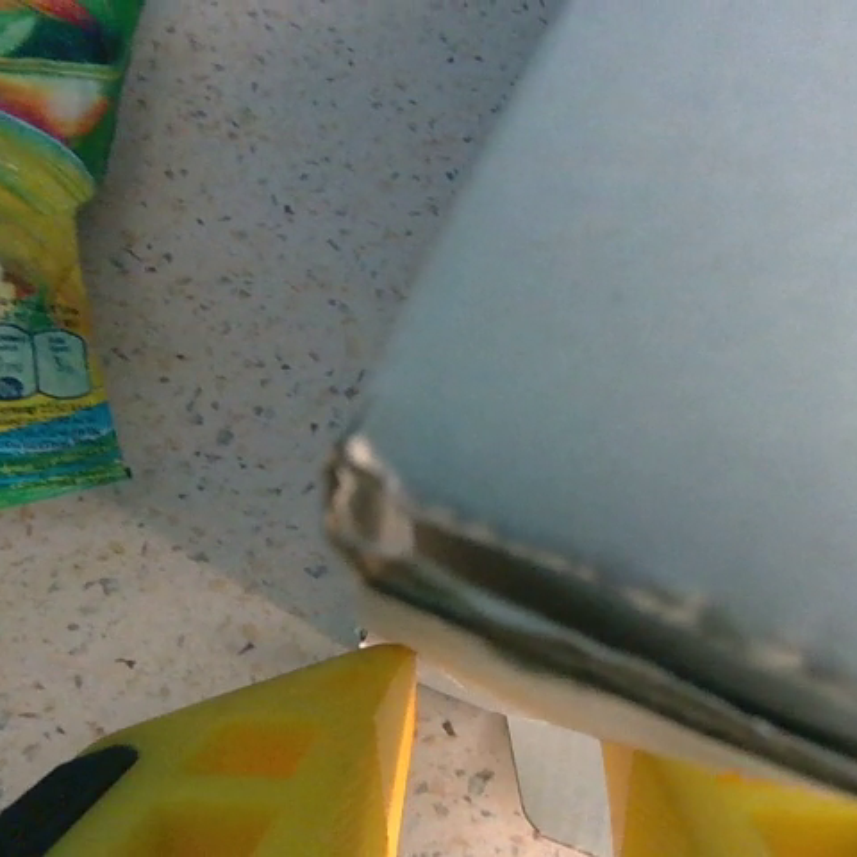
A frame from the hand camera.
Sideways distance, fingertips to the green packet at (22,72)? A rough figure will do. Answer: The off-center distance of the green packet at (22,72) from the gripper centerline is 90 millimetres to the left.
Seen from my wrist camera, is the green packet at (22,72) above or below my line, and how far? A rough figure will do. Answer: According to the wrist camera, the green packet at (22,72) sits relative to the claw's center line at 74 millimetres up.
